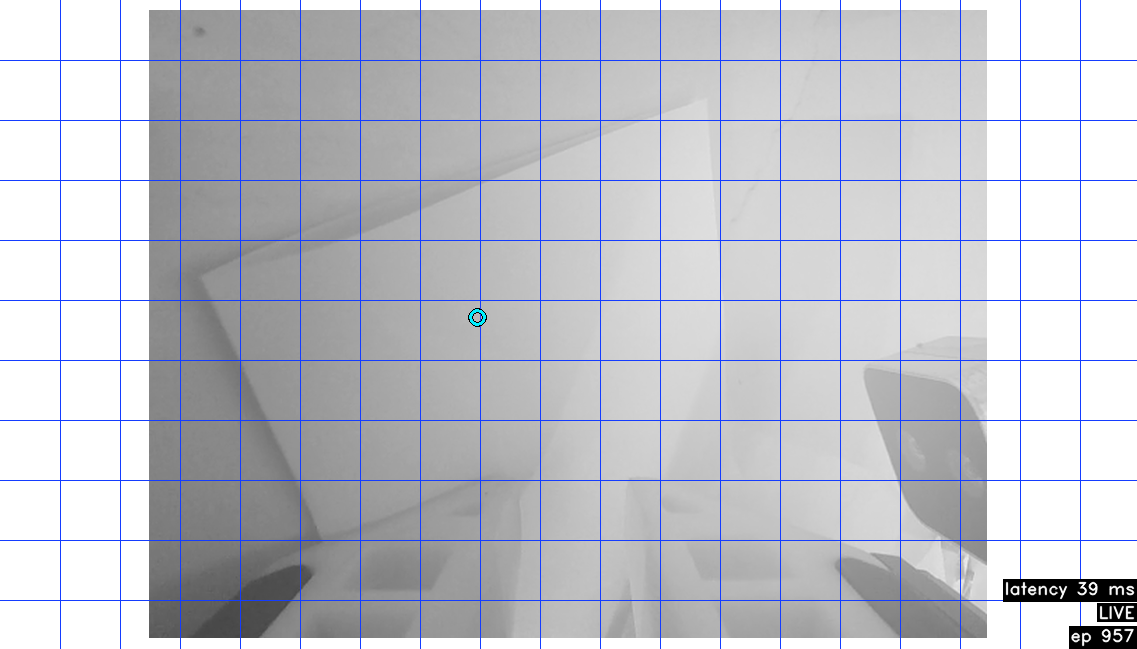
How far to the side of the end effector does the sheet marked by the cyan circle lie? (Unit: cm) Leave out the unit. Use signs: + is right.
-1.4
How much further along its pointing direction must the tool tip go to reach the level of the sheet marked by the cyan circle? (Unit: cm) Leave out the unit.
0.6
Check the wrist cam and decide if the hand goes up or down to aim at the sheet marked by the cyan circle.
up
